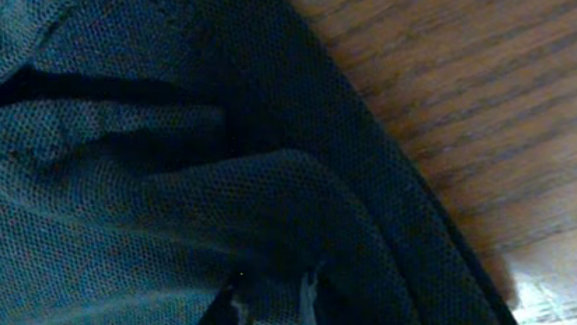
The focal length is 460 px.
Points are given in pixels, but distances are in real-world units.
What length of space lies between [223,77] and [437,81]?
1.57 inches

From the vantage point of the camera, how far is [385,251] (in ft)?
0.296

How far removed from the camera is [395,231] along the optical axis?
0.090 m

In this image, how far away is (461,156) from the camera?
8.5 cm

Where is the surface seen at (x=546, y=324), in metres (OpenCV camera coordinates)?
(0.051, 0.032, 0.091)

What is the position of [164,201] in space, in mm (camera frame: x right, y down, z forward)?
(-25, 8, 91)

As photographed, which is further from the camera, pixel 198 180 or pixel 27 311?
pixel 27 311

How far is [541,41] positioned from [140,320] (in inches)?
4.03

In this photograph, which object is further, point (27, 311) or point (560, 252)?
point (27, 311)

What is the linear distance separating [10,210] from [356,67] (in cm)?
8.2

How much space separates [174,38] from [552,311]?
9.1 cm

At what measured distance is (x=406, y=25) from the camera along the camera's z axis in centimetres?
7.9

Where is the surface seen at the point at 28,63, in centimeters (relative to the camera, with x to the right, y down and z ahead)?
(-5.4, -2.1, 9.2)

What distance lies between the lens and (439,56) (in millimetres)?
80

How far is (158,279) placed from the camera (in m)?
0.101

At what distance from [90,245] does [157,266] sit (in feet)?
0.053

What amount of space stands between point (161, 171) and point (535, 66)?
73mm

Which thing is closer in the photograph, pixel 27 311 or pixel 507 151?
pixel 507 151

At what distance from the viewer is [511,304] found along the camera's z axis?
0.300ft

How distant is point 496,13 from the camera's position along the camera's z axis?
0.076 m

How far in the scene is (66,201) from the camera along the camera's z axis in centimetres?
9.5
